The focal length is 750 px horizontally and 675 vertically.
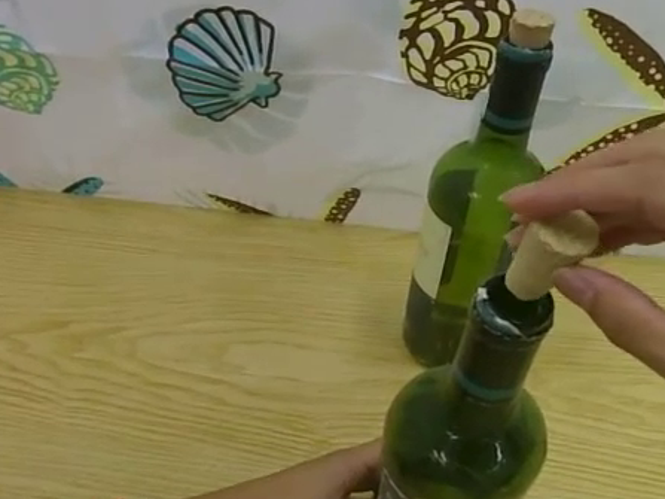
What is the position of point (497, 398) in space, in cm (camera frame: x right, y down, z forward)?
(6.5, 6.4, 28.9)

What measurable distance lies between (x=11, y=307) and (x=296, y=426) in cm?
26.1

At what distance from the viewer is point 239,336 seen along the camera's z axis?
1.978 feet

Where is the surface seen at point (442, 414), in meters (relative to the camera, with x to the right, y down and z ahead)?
(0.047, 0.077, 0.314)

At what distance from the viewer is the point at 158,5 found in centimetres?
53.3

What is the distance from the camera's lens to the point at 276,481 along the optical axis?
1.317ft

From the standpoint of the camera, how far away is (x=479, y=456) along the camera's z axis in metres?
0.322

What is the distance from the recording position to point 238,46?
54.1 centimetres

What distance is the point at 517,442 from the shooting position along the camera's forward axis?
32.3cm

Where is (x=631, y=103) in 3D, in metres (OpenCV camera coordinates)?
(0.215, -0.116, 0.521)

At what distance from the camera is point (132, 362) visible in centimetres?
58.4

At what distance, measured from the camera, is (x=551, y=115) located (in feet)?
1.781

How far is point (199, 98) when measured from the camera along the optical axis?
0.586 metres
